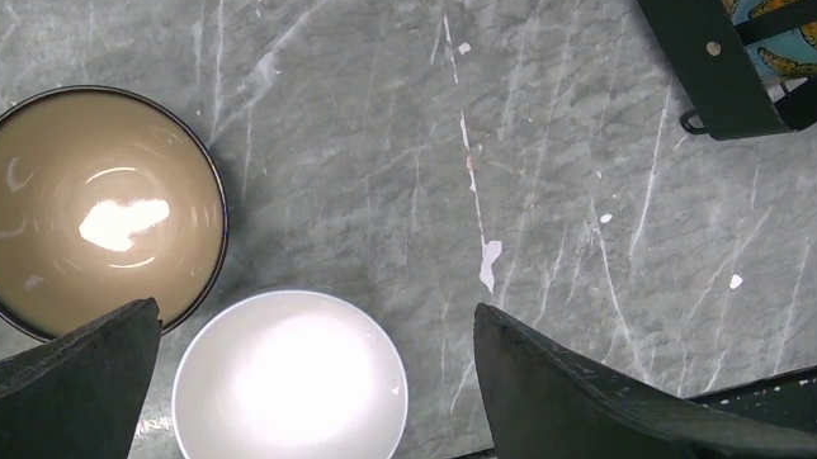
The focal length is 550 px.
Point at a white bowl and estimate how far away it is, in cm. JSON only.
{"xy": [291, 386], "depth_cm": 32.4}
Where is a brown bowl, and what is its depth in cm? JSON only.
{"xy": [93, 216], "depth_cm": 30.0}
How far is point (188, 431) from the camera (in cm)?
27.2
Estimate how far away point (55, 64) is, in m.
0.306
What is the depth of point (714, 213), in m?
0.363
